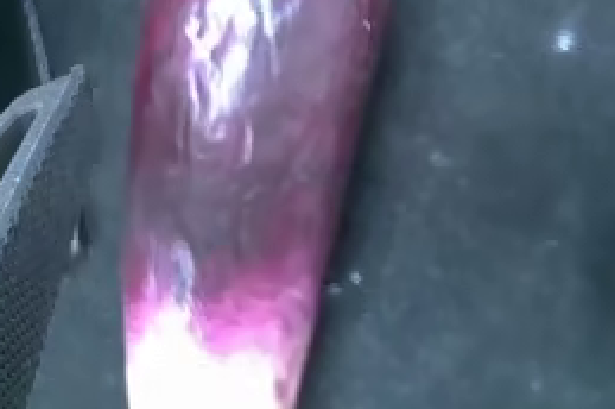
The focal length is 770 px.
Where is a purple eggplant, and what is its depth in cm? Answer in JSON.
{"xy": [248, 160], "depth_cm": 13.8}
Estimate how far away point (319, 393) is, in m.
0.173
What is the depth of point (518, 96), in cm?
17.0
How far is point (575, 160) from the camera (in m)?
0.171
